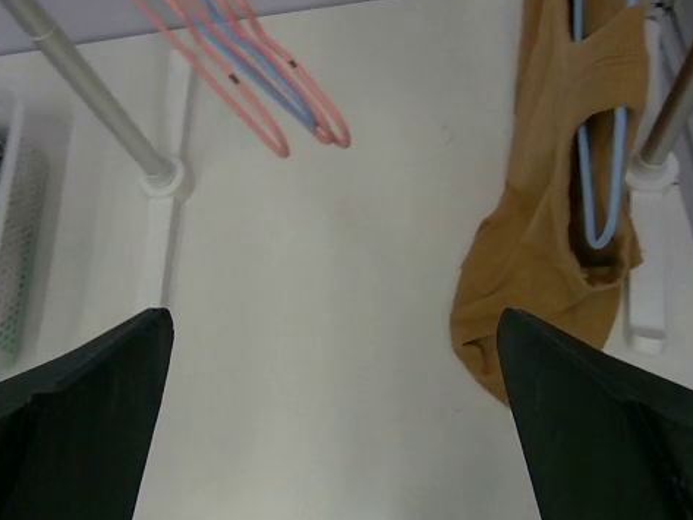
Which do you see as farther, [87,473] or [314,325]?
[314,325]

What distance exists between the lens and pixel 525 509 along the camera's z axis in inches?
19.53

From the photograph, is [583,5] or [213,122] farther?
[213,122]

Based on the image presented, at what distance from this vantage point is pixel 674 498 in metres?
0.074

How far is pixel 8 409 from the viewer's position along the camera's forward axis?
8.2 centimetres

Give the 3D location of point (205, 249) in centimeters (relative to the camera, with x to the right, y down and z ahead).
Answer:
(-15.6, -1.1, 63.3)

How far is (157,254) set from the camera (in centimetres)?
62.0

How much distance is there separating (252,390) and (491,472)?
23.6cm

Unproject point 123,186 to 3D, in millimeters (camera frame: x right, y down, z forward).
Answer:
(-268, -88, 683)

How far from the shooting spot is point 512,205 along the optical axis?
1.839ft

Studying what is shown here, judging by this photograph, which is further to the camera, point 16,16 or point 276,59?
point 276,59

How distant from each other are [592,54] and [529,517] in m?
0.394

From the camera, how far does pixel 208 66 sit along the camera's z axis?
2.399 ft

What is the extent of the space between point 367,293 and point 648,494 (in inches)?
19.99

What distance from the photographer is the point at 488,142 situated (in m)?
0.630

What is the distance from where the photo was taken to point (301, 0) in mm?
734

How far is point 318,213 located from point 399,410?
22.7 centimetres
